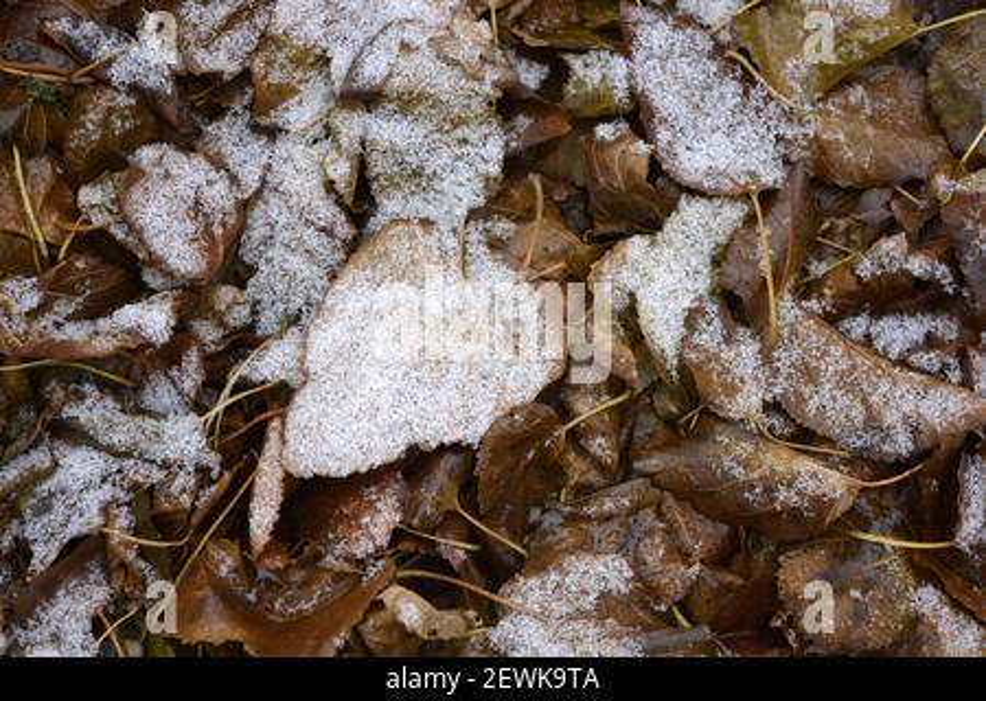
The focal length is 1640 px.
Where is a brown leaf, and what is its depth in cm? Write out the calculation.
Position in the image: (750, 480)
Edges: (636, 456), (849, 507)
Apparent span = sqrt((849 - 636)^2 + (507 - 456)^2) = 219 px
Real span: about 5.4 cm
Depth = focal length * real span / apparent span = 1640 * 5.4 / 219 = 40.4 cm
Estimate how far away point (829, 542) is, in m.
0.409
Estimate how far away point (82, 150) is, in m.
0.415
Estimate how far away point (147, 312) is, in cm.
41.0
